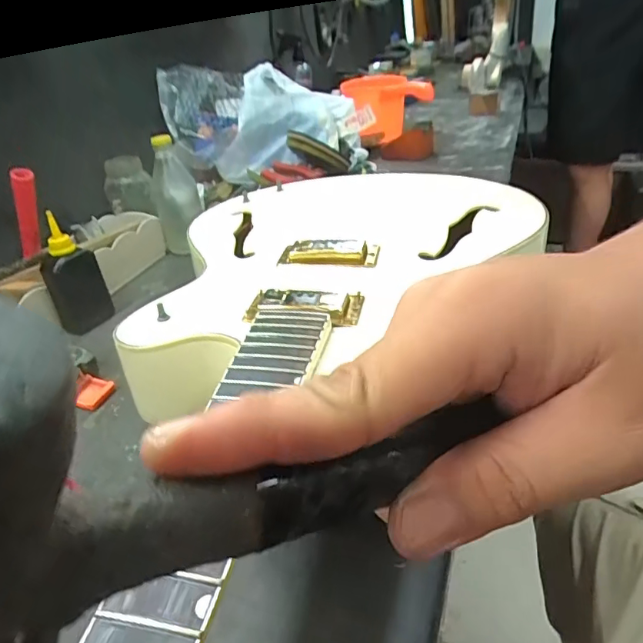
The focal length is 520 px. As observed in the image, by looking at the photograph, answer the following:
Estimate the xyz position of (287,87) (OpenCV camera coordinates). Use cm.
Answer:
(-6.6, -45.1, 99.5)

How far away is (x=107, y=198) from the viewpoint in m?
0.80

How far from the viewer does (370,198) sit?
2.509 ft

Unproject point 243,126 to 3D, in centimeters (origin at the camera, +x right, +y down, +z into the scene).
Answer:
(-13.9, -34.8, 92.1)

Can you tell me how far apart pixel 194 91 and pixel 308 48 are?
1.453 ft

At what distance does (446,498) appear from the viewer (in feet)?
0.43

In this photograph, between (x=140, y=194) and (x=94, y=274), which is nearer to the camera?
(x=94, y=274)

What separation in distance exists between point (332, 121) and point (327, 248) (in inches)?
25.93

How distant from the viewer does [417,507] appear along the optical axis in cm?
13.4

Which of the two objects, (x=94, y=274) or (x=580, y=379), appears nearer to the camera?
(x=580, y=379)

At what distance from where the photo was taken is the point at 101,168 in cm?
78.2

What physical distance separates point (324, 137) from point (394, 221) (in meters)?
0.36

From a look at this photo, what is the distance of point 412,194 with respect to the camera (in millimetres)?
733

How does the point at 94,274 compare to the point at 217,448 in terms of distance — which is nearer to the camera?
the point at 217,448

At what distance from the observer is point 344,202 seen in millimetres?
773

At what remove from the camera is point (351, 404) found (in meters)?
0.12

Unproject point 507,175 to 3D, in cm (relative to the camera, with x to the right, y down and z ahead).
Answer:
(35.8, -28.1, 99.7)

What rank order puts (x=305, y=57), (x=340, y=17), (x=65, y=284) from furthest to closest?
(x=340, y=17) → (x=305, y=57) → (x=65, y=284)

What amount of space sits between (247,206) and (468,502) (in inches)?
24.19

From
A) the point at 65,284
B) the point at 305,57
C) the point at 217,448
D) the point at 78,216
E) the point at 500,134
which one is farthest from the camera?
the point at 305,57

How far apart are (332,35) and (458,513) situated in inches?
72.53

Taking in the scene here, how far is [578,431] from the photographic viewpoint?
0.422 ft

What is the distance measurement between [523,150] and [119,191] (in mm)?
2080
